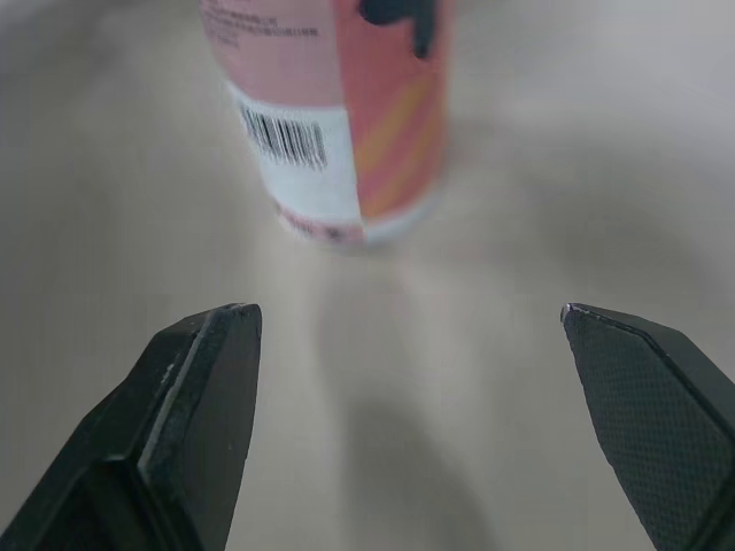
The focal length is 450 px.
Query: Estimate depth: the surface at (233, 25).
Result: 3.6 inches
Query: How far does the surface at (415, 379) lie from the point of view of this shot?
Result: 4.7 inches
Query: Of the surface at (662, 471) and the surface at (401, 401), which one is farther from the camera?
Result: the surface at (401, 401)
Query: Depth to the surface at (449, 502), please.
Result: 4.0 inches
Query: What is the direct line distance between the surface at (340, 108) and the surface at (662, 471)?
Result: 3.7 inches
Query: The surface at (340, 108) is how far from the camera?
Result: 4.1 inches
